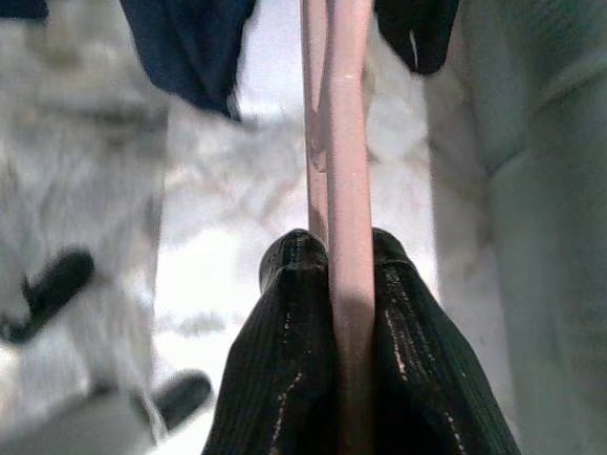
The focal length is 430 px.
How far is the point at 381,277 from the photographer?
0.229ft

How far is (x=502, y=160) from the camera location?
0.805 meters

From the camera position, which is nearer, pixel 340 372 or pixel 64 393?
pixel 340 372

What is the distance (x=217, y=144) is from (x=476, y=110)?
559mm

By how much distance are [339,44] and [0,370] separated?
802mm

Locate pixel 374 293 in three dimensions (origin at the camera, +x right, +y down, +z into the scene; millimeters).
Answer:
(11, 10, 68)

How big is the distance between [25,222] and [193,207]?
0.289 meters

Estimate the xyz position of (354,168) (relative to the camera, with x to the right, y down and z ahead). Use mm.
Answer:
(9, -10, 70)

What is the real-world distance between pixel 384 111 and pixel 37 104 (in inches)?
28.07

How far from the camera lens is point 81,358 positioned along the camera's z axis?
2.216ft

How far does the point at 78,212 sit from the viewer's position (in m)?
0.759

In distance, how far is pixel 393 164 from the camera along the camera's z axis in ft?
2.852

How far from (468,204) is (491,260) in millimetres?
120

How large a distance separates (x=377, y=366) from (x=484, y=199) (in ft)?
2.902

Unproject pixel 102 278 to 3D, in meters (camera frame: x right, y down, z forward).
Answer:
(-0.345, 0.087, 0.723)

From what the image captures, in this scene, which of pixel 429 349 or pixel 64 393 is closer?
pixel 429 349

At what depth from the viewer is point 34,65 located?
0.859 m

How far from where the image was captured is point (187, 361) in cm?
70.0

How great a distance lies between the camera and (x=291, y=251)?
0.078 meters

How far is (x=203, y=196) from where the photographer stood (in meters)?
0.796

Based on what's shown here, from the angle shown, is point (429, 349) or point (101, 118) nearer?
point (429, 349)
